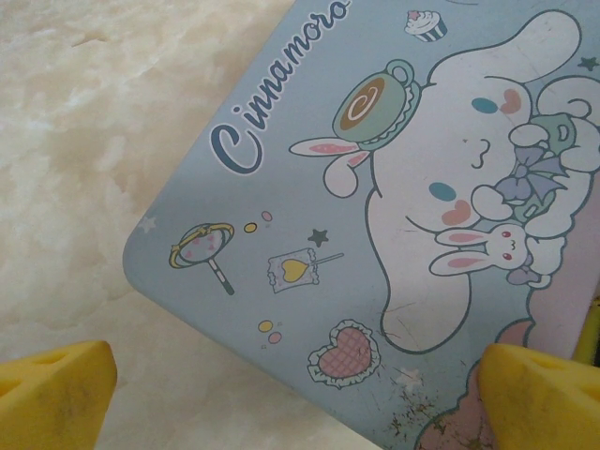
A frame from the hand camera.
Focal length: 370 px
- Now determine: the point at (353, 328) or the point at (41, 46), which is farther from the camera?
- The point at (41, 46)
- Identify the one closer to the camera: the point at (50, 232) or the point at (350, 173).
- The point at (350, 173)
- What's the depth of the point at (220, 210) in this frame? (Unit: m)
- ~0.115m
